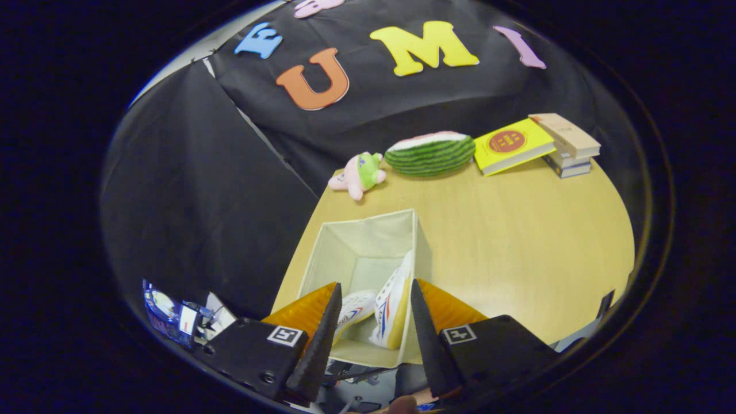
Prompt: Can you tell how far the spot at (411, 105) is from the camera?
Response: 0.397 m

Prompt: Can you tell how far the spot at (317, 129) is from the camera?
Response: 0.482 m

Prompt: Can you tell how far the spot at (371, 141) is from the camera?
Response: 0.501 m

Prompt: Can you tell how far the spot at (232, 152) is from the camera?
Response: 0.485 m

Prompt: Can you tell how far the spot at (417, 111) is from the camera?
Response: 0.406 m

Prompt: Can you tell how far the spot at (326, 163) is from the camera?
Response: 0.586 m

